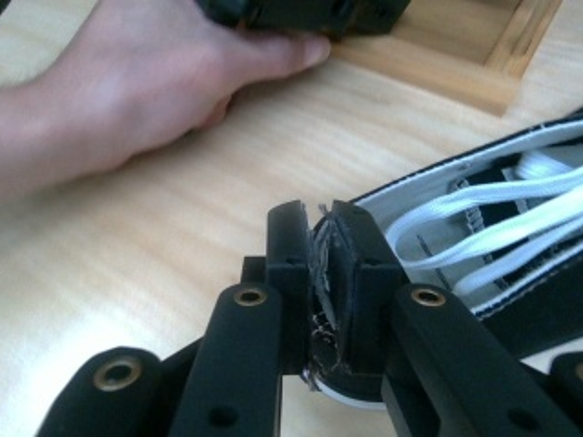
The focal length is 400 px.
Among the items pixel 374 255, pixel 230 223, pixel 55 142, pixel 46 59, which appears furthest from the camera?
pixel 46 59

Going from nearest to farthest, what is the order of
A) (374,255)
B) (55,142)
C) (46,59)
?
(374,255) → (55,142) → (46,59)

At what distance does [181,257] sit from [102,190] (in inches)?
2.52

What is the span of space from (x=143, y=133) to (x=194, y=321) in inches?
3.39

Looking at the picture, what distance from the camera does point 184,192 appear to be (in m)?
0.208

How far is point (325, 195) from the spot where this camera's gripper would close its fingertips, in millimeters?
91

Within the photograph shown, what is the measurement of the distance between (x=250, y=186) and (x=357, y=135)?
64mm

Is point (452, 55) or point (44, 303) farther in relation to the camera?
point (452, 55)

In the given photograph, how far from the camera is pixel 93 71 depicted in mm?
155

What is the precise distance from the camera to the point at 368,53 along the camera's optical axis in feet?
0.757

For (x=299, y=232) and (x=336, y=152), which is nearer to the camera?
(x=299, y=232)

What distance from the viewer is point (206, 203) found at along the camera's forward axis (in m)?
0.204

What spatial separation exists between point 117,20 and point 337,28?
98 millimetres

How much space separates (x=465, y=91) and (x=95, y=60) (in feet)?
0.591

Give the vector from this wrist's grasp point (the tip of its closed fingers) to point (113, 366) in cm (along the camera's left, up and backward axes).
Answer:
(3.1, -1.6, 5.5)

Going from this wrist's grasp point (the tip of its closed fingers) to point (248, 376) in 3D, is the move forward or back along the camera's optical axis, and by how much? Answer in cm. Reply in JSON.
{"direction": "back", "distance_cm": 5.9}

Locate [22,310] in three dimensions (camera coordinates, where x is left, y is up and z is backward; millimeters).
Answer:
(130, -45, -186)

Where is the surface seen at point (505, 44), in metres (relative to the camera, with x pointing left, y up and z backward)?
(-0.119, 0.097, -0.224)

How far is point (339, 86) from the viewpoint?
0.760 feet

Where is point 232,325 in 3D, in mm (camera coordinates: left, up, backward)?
(10, -17, -64)

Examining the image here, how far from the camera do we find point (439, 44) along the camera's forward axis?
23.4 cm

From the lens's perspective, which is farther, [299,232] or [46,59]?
[46,59]

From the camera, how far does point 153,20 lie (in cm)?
16.2

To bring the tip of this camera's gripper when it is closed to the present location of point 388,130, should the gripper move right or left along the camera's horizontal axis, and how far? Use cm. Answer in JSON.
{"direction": "right", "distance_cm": 4.8}

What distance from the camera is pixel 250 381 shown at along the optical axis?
0.053m

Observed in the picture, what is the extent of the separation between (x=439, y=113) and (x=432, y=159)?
0.030m

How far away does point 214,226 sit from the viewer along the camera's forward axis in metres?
0.198
